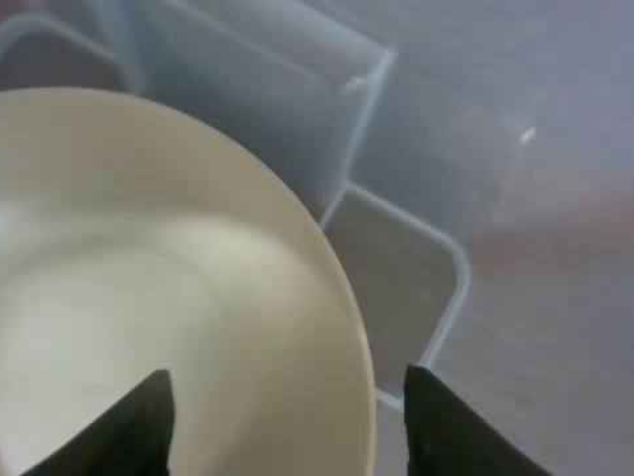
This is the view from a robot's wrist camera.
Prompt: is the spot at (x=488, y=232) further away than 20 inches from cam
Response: Nope

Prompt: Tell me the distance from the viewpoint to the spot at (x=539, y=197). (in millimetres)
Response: About 210 millimetres

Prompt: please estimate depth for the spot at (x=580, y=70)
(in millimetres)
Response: About 221 millimetres

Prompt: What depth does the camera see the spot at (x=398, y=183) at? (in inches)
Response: About 8.0 inches

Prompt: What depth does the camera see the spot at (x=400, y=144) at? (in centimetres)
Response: About 20.5 centimetres

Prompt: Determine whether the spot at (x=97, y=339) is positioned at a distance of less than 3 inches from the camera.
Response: Nope

